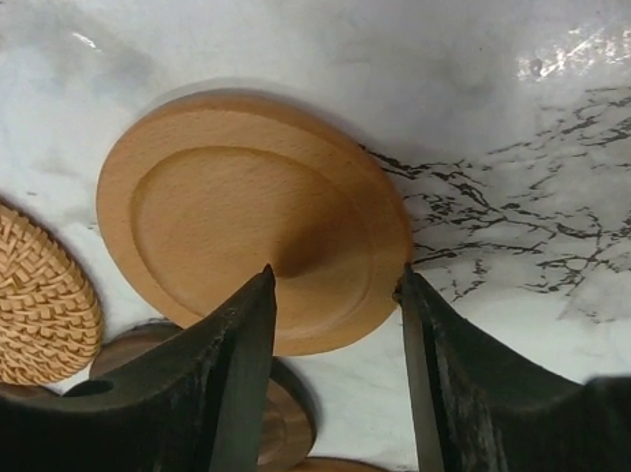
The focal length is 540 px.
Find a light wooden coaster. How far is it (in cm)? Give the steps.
Pixel: (227, 184)
Edge pixels: (102, 175), (403, 265)
Span in pixels = √((403 - 102)² + (265 - 175)²) = 314 px
Physical span ≈ 8.6 cm
Distance = focal length × physical span / span in pixels = 540 × 8.6 / 314 = 14.8 cm
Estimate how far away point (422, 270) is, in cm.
15.6
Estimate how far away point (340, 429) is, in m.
0.210
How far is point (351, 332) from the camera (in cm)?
16.8
